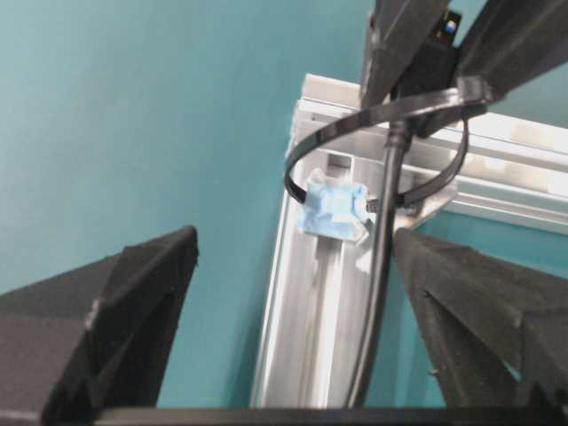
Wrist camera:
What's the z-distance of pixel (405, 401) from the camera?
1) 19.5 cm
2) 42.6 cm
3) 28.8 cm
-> 1
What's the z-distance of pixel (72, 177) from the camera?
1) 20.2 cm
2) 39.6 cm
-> 1
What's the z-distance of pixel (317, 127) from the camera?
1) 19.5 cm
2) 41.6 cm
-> 1
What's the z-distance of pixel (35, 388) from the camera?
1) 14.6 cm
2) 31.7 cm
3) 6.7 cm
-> 3
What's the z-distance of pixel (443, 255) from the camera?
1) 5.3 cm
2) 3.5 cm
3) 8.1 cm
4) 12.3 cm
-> 4
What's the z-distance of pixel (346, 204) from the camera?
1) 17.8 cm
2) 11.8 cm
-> 1
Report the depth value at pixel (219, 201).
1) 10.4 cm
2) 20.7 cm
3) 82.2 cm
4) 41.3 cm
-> 2
